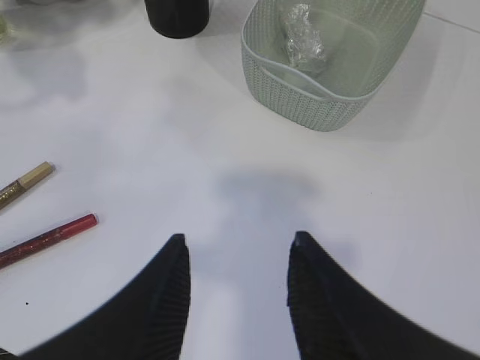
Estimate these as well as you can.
* **left or right from the gripper to the red pen located at (16, 254):** Left
* **tool tip to the red pen located at (16, 254) along axis:** 19 cm
* **Image up/down needed from the gripper's centerline for the red pen located at (16, 254):** Down
